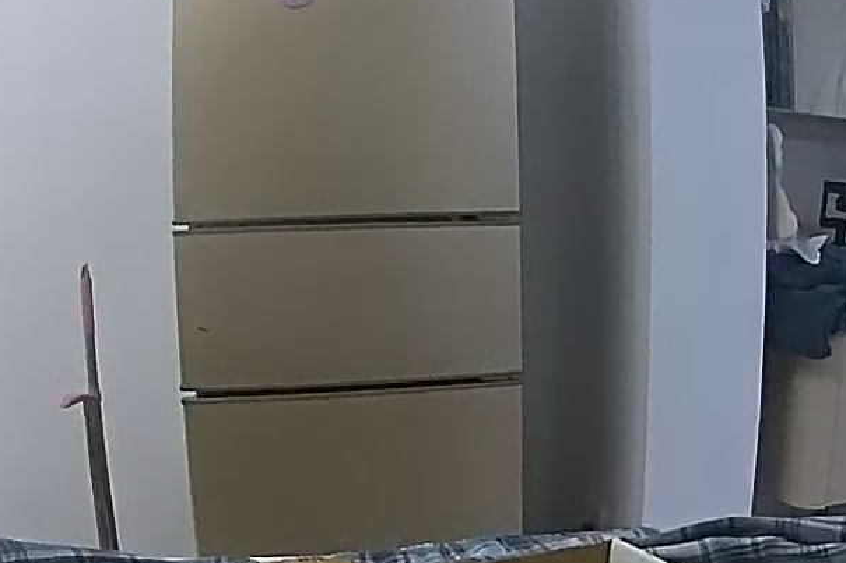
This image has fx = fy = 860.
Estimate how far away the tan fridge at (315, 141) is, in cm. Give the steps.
Real span ≈ 50.8 cm
Opposite edges: (175, 146), (515, 136)
Span in the image = √((515 − 175)² + (146 − 136)²) = 340 px
Distance = focal length × real span ÷ span in the image = 860 × 50.8 ÷ 340 = 128.5 cm
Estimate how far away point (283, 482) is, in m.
1.272
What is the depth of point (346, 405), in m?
1.279
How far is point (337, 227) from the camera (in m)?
1.244
